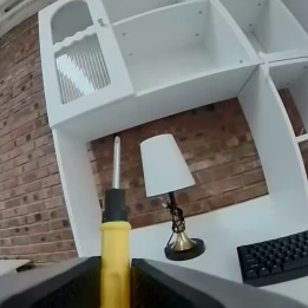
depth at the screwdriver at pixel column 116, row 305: 9 cm
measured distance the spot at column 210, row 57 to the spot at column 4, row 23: 161 cm
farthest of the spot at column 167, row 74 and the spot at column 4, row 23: the spot at column 4, row 23
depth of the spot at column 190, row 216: 75 cm
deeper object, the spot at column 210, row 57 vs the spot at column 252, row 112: the spot at column 210, row 57
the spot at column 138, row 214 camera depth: 77 cm
